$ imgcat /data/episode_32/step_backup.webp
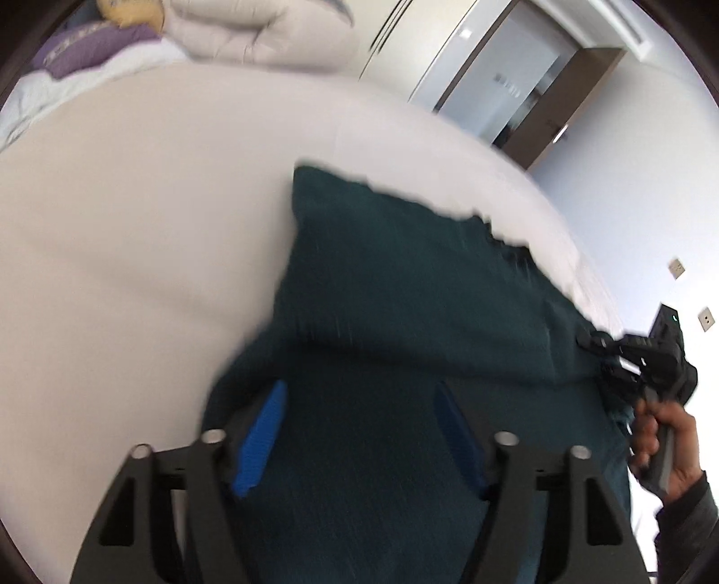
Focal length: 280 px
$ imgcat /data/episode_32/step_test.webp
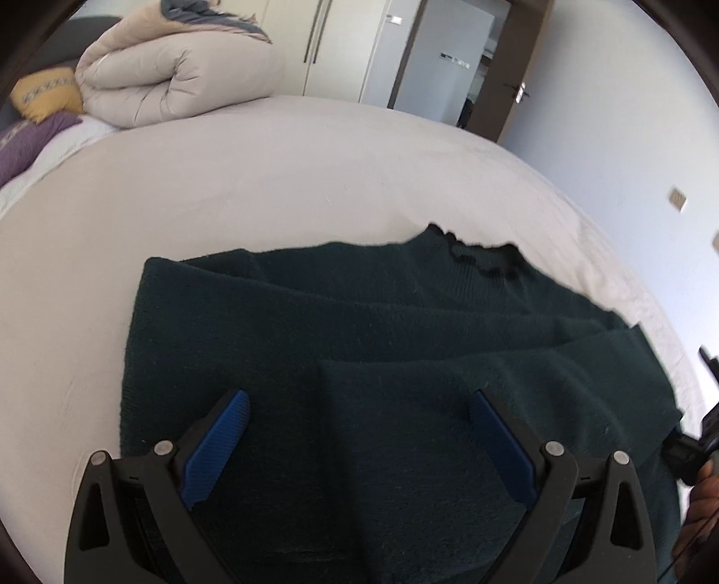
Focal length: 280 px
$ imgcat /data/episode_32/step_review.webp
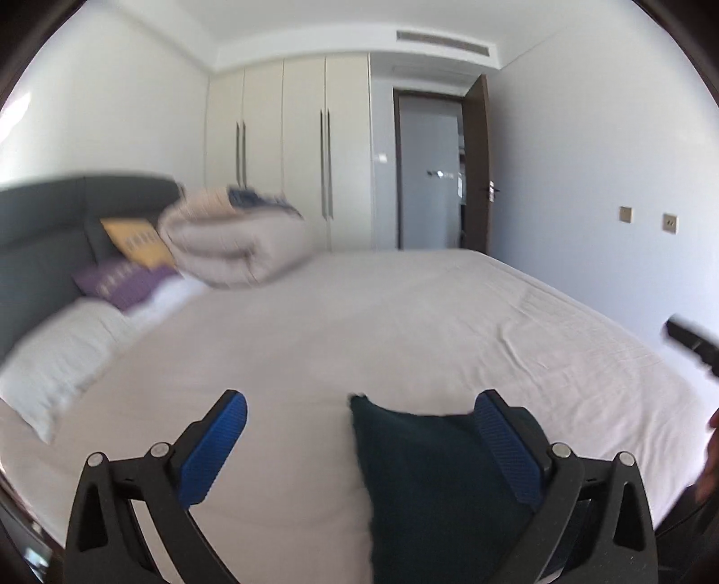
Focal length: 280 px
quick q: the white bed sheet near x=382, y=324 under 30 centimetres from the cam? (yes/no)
no

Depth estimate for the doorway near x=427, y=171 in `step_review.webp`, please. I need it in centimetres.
330.5 centimetres

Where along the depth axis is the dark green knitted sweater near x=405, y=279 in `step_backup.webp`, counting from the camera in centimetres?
17.5 centimetres

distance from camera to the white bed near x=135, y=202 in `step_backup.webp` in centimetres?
13.7 centimetres

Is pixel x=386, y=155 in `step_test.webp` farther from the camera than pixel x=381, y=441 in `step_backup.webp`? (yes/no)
yes

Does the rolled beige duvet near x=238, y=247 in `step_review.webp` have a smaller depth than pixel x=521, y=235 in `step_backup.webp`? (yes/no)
no

